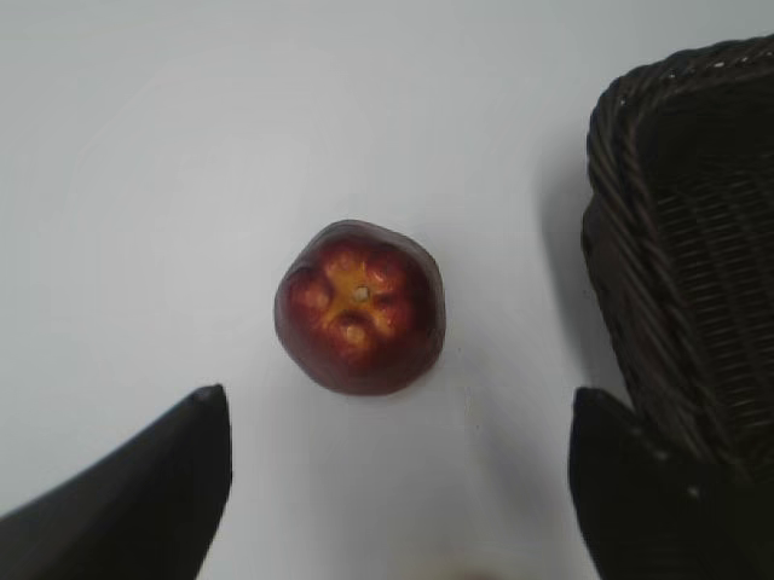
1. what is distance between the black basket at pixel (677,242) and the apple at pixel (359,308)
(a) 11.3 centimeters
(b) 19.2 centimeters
b
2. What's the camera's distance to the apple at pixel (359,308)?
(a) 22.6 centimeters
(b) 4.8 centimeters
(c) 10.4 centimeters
a
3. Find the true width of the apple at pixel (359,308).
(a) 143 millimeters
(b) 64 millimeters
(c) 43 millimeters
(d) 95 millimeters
b
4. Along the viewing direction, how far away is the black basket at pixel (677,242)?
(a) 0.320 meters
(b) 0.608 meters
a
